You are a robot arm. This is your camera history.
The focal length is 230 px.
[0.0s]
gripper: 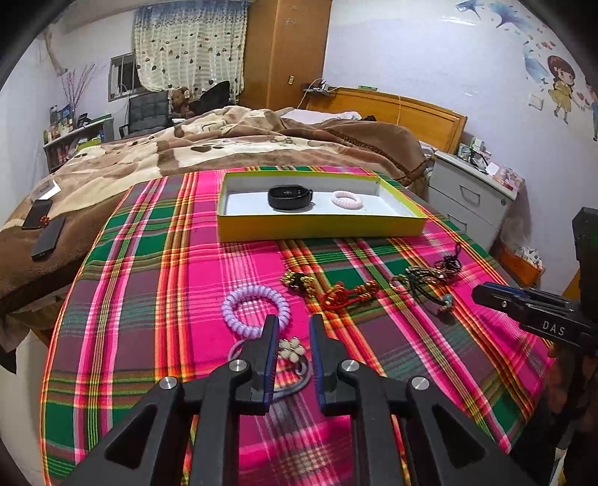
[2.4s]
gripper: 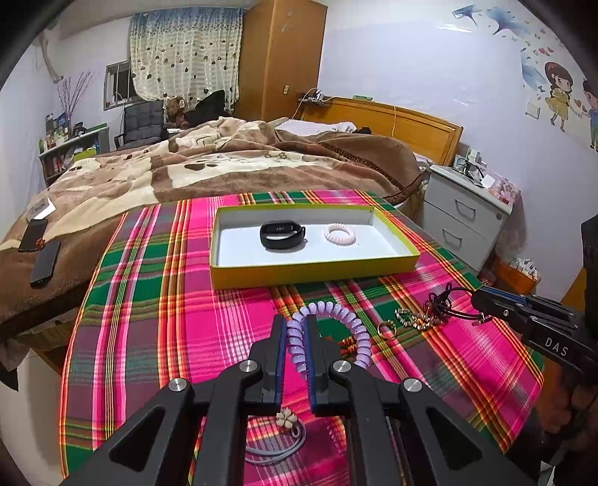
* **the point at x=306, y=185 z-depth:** 71.0cm
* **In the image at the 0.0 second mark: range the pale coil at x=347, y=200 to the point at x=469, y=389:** 32.1cm
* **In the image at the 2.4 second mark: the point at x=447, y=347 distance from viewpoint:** 21.1cm
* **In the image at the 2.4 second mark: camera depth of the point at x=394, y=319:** 24.3cm
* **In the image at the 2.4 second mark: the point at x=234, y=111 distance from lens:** 216.1cm
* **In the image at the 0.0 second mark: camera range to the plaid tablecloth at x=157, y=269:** 20.1cm
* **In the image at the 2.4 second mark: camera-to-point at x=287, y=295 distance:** 25.6cm
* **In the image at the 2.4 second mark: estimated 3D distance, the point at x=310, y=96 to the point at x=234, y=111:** 99.7cm
